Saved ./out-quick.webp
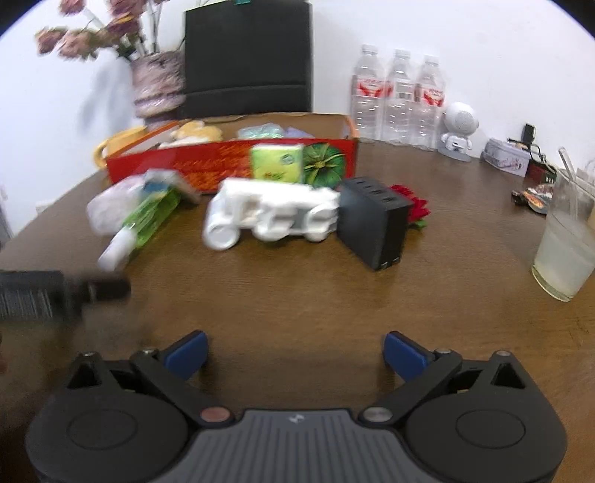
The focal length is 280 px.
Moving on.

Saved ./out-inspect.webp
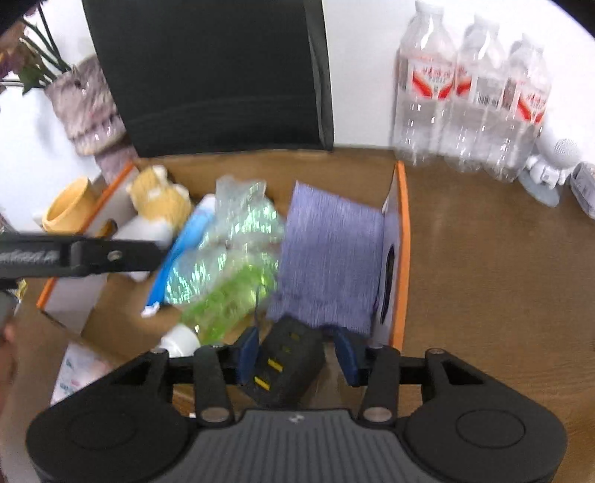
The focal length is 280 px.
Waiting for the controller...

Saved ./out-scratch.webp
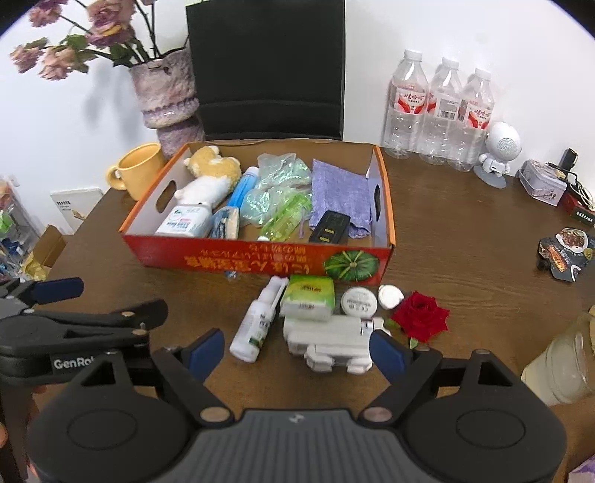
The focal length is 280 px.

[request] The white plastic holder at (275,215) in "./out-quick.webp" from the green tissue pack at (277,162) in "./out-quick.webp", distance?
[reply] 0.083 meters
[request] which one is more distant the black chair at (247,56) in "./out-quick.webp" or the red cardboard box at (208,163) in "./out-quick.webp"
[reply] the black chair
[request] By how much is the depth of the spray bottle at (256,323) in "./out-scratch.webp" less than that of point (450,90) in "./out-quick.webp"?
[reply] 0.199 meters
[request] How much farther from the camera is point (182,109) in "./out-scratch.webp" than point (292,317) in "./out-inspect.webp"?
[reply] 0.260 meters
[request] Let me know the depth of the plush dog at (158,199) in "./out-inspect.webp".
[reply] 0.260 meters
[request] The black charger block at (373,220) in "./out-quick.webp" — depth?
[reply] 0.191 meters
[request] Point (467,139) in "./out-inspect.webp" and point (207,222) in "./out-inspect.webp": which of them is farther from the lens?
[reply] point (467,139) in "./out-inspect.webp"
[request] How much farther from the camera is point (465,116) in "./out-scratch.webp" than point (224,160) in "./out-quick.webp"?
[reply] 0.103 meters
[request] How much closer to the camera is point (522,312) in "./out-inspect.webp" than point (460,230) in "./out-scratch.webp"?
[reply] 0.171 meters
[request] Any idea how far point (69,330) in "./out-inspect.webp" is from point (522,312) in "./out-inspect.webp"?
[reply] 0.470 meters
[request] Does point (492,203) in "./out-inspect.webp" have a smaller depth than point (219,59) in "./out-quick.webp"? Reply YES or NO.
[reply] YES
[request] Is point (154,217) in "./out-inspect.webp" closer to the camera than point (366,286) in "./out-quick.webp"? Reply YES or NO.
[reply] NO
